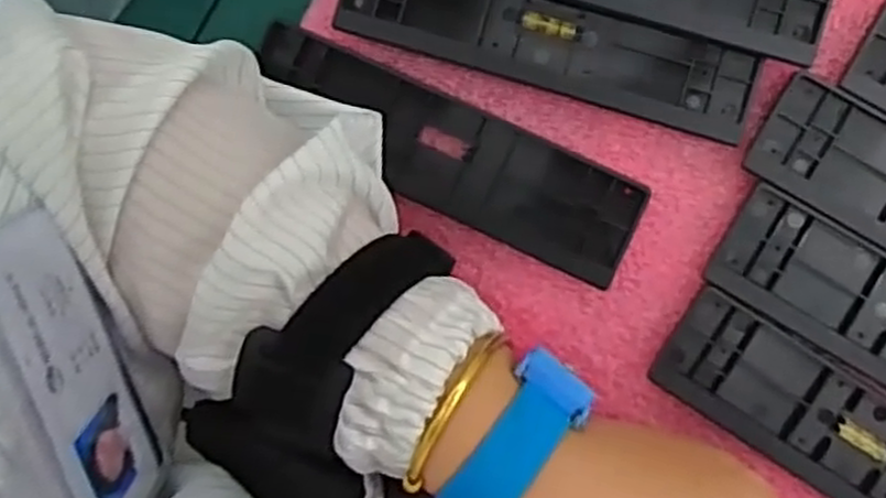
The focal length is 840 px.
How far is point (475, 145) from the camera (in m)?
0.32
